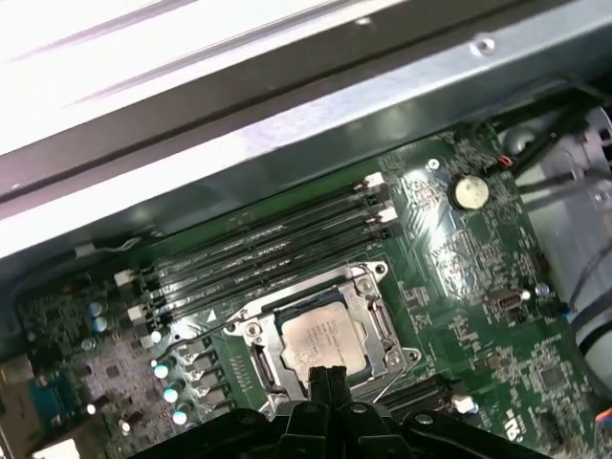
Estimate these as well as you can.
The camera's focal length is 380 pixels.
Q1. Quick one: pixel 89,169 nearer the lens than pixel 31,439?
A1. Yep

Q2. Quick one: pixel 204,173 nearer the lens than pixel 501,216?
A2. Yep

Q3. Please tell me the depth of pixel 454,286 as seen from the camera. Roughly is fine.
A3. 23 cm

Q4. What's the as-the-crow-flies distance from pixel 501,216 to pixel 307,371? Roughly is fine.
A4. 15 cm

Q5. Calculate the distance from pixel 296,229 to pixel 204,173. Roughly is fine.
A5. 15 cm

Q6. Using depth, how far is pixel 454,286 from pixel 31,439? Roughly is fine.
A6. 25 cm

Q7. How far away from the viewer does pixel 307,371 sit? Roughly is fine.
A7. 22 cm

Q8. what is distance of pixel 296,229 to the camera
Roughly is fine.
A8. 22 cm

